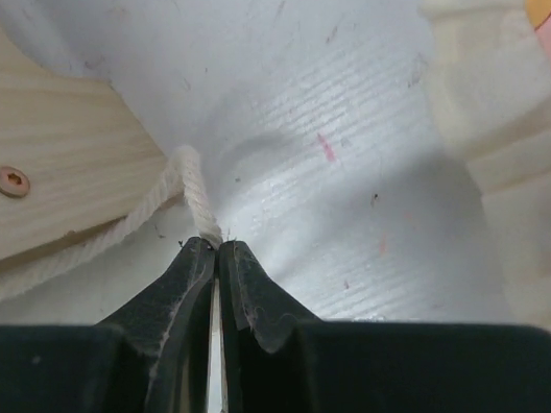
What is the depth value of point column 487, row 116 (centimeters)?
15.7 centimeters
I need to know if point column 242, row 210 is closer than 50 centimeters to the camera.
Yep
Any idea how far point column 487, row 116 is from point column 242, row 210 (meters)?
0.113 meters
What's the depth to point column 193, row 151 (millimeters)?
223 millimeters
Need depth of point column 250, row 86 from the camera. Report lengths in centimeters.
20.9 centimeters
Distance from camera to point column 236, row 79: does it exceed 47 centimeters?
Nope
